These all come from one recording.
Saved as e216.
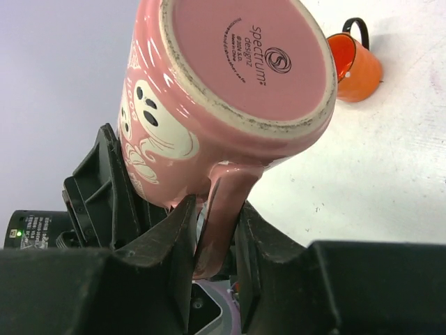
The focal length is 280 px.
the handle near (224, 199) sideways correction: Right by 4 millimeters.
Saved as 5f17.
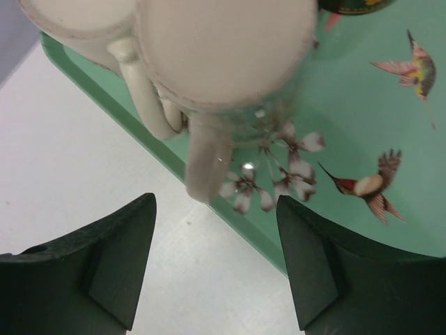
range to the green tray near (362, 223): 232 millimeters.
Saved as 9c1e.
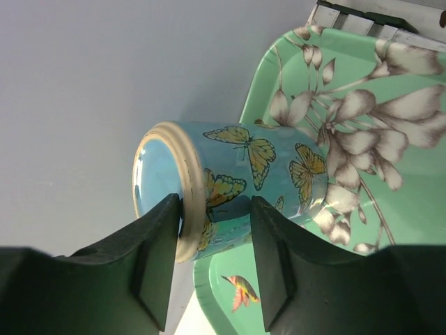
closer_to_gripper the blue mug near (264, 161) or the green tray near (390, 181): The blue mug.
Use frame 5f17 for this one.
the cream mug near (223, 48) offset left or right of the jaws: Right by 4 millimeters.
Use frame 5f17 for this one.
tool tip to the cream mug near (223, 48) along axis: 20 millimeters.
